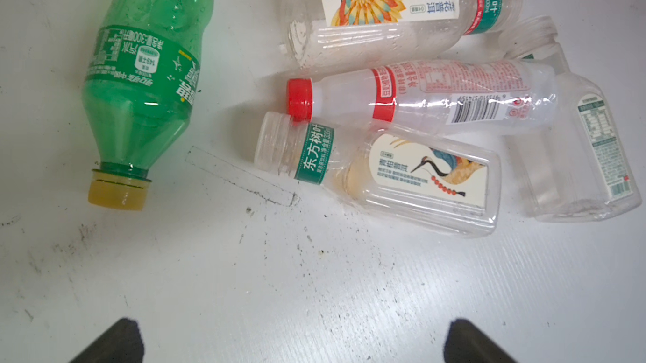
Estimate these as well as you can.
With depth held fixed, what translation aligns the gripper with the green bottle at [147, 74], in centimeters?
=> left 8, then up 5
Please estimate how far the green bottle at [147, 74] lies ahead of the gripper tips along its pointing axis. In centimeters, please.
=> 11
